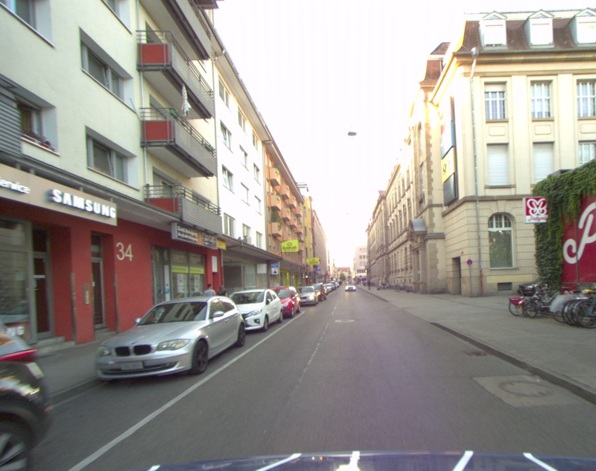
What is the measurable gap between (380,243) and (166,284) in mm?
61586

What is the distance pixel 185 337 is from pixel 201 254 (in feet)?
39.7

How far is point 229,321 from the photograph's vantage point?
325 inches

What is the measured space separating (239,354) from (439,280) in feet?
77.6

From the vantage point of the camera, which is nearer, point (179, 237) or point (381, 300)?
point (179, 237)

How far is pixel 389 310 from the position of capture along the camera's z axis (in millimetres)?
17126

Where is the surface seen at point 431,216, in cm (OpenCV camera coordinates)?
(1193, -174, 2871)

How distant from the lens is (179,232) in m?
13.6

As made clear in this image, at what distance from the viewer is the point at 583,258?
992cm

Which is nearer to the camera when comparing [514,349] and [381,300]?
[514,349]

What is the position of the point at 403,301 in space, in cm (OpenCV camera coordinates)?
(798, 488, 2367)

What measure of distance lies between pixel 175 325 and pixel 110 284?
4593 millimetres

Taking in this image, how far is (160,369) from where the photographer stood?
5666 mm

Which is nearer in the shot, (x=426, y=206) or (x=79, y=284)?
(x=79, y=284)

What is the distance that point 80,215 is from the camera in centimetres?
900

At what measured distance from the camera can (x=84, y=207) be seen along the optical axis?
908 centimetres

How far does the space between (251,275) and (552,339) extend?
2389 cm

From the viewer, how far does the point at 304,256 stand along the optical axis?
5972 centimetres

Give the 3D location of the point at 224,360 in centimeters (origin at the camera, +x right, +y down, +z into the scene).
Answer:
(-168, 296, 798)

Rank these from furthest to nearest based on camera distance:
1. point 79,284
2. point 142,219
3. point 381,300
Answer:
point 381,300 → point 142,219 → point 79,284

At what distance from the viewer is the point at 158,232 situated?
14541 millimetres

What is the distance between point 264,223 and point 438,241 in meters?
16.0

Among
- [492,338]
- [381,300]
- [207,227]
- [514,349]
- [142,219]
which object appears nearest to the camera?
[514,349]
